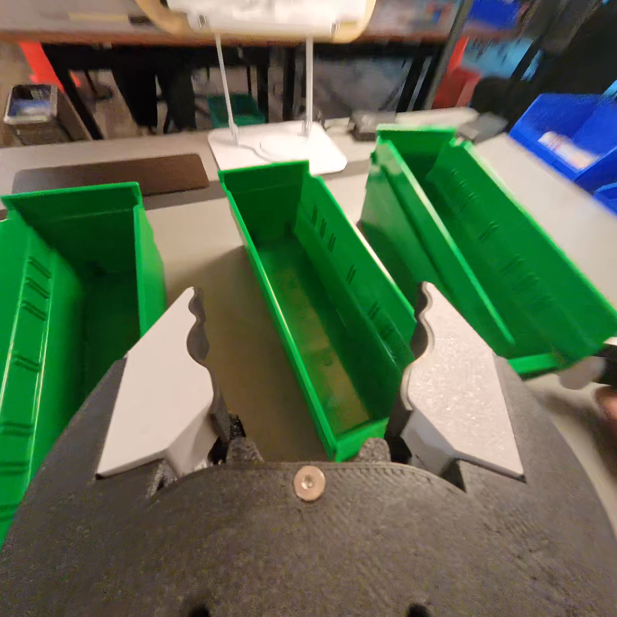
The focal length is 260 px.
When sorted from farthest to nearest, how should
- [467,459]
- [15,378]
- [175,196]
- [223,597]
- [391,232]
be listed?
[175,196] → [391,232] → [15,378] → [467,459] → [223,597]

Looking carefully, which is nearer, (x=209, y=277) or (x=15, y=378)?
(x=15, y=378)

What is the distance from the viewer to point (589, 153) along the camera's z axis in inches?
28.68

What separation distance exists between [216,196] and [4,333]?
29.9cm

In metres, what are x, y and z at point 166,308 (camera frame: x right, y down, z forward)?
(-0.158, -0.001, 0.287)

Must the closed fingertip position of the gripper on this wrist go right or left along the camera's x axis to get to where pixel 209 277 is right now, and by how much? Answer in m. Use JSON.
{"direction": "left", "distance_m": 0.125}

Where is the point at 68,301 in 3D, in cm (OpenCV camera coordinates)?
(-23.7, -0.7, 25.6)

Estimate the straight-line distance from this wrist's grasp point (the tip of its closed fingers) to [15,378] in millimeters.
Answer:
215

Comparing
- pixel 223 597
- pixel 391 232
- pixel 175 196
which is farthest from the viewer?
pixel 175 196

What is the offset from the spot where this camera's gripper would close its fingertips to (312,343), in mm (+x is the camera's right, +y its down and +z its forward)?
(5, 56, 143)

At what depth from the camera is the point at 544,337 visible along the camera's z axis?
0.768 ft

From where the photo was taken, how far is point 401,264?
0.968ft

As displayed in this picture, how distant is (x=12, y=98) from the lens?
1.34 m

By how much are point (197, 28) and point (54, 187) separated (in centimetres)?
29.5

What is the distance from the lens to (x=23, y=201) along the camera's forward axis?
226mm

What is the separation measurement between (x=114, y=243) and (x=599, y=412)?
0.57 metres

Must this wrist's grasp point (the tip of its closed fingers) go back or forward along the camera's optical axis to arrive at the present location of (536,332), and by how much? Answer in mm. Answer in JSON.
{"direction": "forward", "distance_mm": 88}

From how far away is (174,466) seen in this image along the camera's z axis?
6.1cm

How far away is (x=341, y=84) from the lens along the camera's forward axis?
2.73 m

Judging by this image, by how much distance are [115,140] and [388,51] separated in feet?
6.20

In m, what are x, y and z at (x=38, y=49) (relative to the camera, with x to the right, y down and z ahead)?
(-1.969, -1.883, 1.885)

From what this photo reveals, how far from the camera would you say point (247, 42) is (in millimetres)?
1204

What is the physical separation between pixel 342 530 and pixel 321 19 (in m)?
0.57

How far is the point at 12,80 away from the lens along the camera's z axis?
81.78 inches

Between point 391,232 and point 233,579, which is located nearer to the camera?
point 233,579

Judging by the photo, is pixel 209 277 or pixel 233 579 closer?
pixel 233 579

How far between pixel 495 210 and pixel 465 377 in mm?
279
